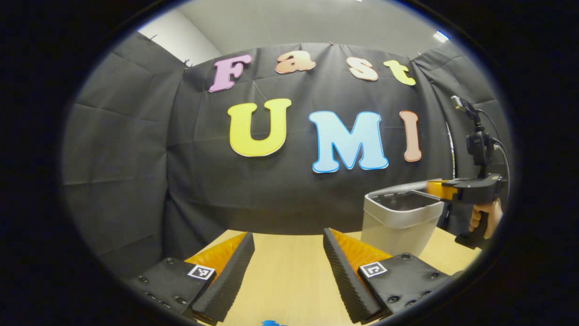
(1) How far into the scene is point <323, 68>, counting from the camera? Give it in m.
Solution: Estimated at 0.748 m.
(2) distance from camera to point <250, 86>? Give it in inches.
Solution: It's roughly 31.3 in from the lens.
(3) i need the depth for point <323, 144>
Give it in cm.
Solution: Roughly 72.6 cm from the viewpoint.
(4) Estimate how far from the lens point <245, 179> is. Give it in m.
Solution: The depth is 0.768 m.
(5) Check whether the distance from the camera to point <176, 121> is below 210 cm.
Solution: Yes.
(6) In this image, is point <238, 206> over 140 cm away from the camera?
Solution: No.
